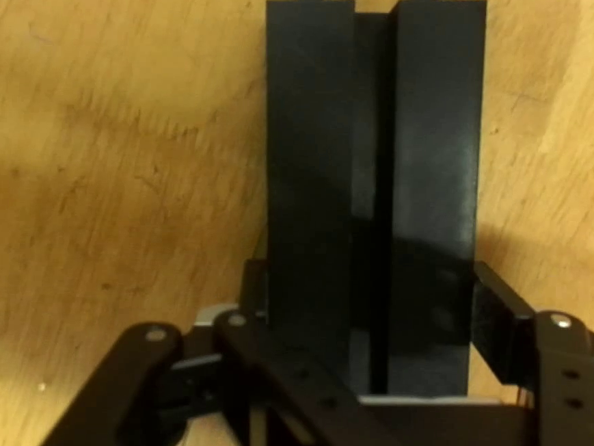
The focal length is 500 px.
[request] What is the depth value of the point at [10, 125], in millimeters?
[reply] From where the picture was taken, the point at [10, 125] is about 158 mm away.
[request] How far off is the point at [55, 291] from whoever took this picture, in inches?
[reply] From the viewpoint of this photo, the point at [55, 291] is 6.7 in away.
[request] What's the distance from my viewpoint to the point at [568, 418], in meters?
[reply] The z-distance from the camera to the point at [568, 418] is 0.083 m.
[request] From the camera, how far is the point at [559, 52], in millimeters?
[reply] From where the picture was taken, the point at [559, 52] is about 168 mm away.
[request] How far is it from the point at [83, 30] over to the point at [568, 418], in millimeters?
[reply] Measured in 3D, the distance from the point at [83, 30] to the point at [568, 418] is 162 mm.
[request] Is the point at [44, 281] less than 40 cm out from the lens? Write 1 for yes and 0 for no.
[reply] 1
